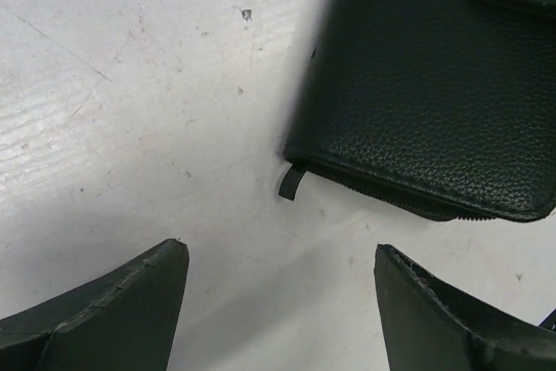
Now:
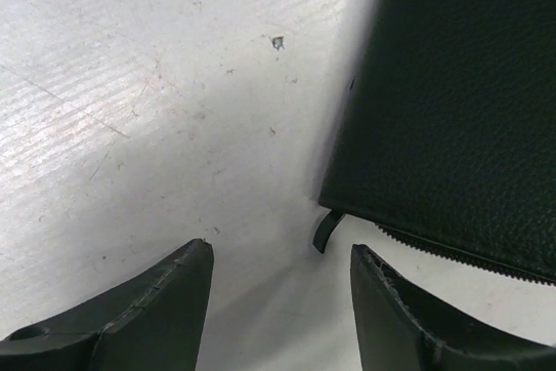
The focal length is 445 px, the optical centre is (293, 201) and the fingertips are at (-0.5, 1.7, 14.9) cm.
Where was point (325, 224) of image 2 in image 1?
[290, 177]
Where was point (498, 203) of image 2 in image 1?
[435, 152]
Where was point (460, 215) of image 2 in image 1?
[407, 162]
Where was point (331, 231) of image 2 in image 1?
[298, 182]
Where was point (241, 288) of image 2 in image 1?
[210, 232]
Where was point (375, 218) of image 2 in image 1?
[340, 165]
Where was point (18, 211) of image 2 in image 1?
[3, 137]
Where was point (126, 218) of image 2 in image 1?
[106, 155]
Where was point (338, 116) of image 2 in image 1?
[299, 81]
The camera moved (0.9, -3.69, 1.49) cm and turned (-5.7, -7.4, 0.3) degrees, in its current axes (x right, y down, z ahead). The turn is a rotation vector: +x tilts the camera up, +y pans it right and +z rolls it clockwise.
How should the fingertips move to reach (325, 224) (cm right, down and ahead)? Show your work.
Same point in image 1: (290, 177)
Lens distortion: small
Without the rotation = (290, 177) rotated by (5.7, 7.4, -0.3) degrees = (348, 132)
Shift in y = 132 - 224 = -92 px
Pixels from centre = 132 - 201 = -69 px
Depth = (focal length * move down - pixels from centre * move ahead) / shift = (445 * (-3.69) - (-69) * 1.49) / (-92) = (-1642.05 - (-102.81)) / (-92) = -1539.24 / (-92) = 16.7 cm
Right of the camera = (x - centre x) * depth / focal length = (325 - 293) * 16.7 / 445 = 1.2 cm
Down from the camera = (y - centre y) * depth / focal length = (224 - 201) * 16.7 / 445 = 0.9 cm
Offset = (right, down, depth) - fingertips = (1.2, 0.9, 16.7) - (-0.5, 1.7, 14.9) = (1.7, -0.8, 1.8) cm
Would the fingertips close on that exact spot? no
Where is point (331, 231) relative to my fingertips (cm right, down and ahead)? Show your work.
Same point in image 1: (298, 182)
Lens distortion: small
Without the rotation = (298, 182) rotated by (5.7, 7.4, -0.3) degrees = (356, 137)
Shift in y = 137 - 231 = -94 px
Pixels from centre = 137 - 201 = -64 px
Depth = (focal length * move down - pixels from centre * move ahead) / shift = (445 * (-3.69) - (-64) * 1.49) / (-94) = (-1642.05 - (-95.36)) / (-94) = -1546.69 / (-94) = 16.5 cm
Right of the camera = (x - centre x) * depth / focal length = (331 - 293) * 16.5 / 445 = 1.4 cm
Down from the camera = (y - centre y) * depth / focal length = (231 - 201) * 16.5 / 445 = 1.1 cm
Offset = (right, down, depth) - fingertips = (1.4, 1.1, 16.5) - (-0.5, 1.7, 14.9) = (1.9, -0.6, 1.6) cm
Would the fingertips close on that exact spot? maybe
